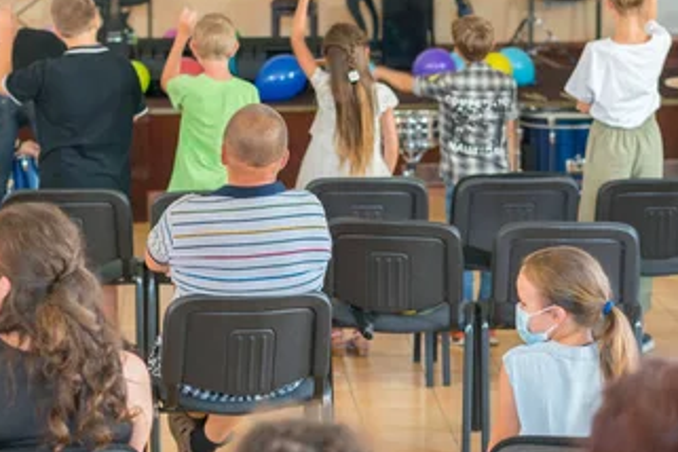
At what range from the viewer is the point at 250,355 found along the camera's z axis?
4505 mm

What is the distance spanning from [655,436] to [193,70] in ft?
29.7

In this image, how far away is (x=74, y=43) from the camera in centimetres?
611

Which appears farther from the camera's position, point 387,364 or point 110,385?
point 387,364

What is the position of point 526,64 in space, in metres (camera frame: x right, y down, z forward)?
(1.23, -1.06, 11.03)

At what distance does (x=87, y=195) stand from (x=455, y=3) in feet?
27.5

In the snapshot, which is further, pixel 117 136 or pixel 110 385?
pixel 117 136

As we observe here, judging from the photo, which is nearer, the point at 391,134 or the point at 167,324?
the point at 167,324

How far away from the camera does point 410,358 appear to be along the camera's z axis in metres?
6.58

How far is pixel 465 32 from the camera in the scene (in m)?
6.55

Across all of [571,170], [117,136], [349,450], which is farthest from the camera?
[571,170]

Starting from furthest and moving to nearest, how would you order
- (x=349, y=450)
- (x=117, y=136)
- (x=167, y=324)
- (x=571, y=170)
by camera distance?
(x=571, y=170), (x=117, y=136), (x=167, y=324), (x=349, y=450)

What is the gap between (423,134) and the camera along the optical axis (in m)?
8.60

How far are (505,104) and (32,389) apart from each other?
152 inches

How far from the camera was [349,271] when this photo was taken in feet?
17.5

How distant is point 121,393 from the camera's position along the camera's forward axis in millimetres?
3277

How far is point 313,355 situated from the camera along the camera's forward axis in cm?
460

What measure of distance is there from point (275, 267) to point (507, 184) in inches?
59.5

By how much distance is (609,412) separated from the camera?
204 cm

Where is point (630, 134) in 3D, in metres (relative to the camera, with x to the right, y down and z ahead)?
(1.16, -0.36, 6.68)

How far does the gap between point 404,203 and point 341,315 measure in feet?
2.31

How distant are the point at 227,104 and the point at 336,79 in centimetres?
45

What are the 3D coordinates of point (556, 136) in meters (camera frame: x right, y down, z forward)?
(1.10, -0.45, 8.49)
